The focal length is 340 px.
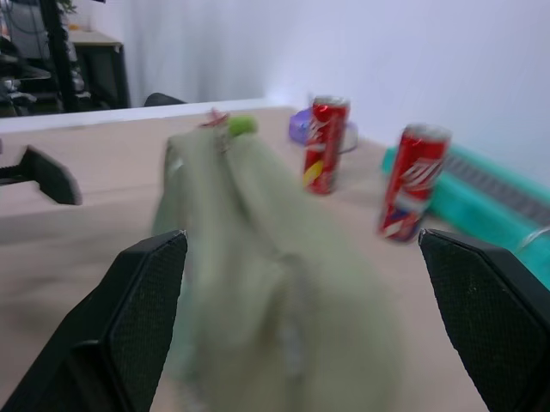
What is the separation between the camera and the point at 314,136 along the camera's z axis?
0.496m

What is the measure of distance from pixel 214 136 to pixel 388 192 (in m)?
0.287

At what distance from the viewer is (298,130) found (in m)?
0.697

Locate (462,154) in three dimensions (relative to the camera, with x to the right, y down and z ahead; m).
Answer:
(0.332, -0.090, 0.589)

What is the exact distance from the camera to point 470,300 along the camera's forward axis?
0.253 feet

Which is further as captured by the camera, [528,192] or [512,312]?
[528,192]

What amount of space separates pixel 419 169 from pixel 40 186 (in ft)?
1.213

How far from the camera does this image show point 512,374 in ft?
0.211

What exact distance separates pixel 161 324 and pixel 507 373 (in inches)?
2.86

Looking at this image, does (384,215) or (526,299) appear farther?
(384,215)

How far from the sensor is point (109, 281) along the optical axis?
0.224ft

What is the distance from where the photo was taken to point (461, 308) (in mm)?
80

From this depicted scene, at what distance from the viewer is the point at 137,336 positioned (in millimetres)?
66

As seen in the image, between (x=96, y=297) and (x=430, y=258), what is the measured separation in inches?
3.35

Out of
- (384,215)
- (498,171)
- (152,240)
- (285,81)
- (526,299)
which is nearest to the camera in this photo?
(526,299)

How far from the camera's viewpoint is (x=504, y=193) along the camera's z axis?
0.461 m

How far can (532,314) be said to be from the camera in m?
0.061

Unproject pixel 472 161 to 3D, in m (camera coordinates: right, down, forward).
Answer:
(0.335, -0.074, 0.565)

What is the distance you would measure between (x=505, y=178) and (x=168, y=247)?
1.871 feet

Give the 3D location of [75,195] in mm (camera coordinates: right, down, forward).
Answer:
(-141, -8, 244)

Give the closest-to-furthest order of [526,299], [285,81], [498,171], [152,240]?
[526,299] → [152,240] → [498,171] → [285,81]

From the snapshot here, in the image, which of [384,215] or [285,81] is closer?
[384,215]

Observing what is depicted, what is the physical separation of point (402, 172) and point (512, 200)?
16.9 cm
